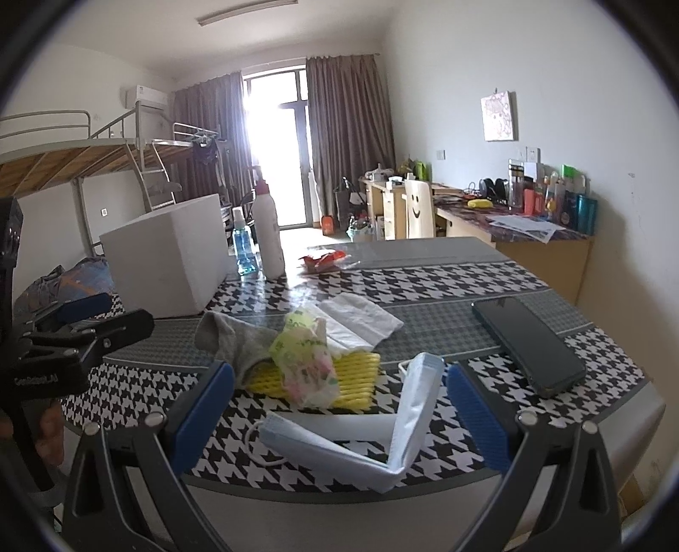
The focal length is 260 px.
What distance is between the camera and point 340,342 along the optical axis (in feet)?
0.789

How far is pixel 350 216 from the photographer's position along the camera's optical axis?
3136 millimetres

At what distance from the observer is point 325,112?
9.757 feet

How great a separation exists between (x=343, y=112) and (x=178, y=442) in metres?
3.847

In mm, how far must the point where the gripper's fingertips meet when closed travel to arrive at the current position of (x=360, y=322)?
162

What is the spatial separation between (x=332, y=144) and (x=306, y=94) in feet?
2.985

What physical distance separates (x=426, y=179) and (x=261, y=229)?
7.668ft

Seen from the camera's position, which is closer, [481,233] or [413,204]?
[481,233]

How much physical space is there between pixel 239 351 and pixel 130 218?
3.218 meters

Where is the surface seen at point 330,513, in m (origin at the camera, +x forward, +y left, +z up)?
(0.113, 0.005, -0.134)

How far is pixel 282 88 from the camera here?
9.484 ft

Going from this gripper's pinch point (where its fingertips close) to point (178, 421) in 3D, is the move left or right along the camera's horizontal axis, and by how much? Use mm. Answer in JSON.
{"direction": "left", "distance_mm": 52}

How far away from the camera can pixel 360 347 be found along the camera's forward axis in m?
0.234

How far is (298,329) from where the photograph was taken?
20.5cm

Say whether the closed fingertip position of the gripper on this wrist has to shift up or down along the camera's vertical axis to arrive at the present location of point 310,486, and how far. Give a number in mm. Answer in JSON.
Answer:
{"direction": "down", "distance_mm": 89}

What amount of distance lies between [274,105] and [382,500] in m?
4.134

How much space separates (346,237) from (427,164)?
133.0 cm

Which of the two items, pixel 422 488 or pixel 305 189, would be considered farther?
pixel 305 189

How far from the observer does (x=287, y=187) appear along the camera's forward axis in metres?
3.582

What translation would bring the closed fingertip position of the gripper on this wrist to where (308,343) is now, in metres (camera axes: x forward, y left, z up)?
(0.065, 0.025, -0.004)

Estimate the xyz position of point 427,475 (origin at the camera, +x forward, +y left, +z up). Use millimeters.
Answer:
(130, -57, -121)

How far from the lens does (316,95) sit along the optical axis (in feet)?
9.339

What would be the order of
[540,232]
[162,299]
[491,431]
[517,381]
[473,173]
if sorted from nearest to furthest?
[491,431] → [517,381] → [162,299] → [540,232] → [473,173]

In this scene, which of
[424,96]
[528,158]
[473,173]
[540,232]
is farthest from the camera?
[424,96]

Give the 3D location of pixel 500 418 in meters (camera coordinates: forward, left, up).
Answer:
(0.063, -0.051, -0.041)

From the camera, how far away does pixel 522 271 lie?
39.0 cm
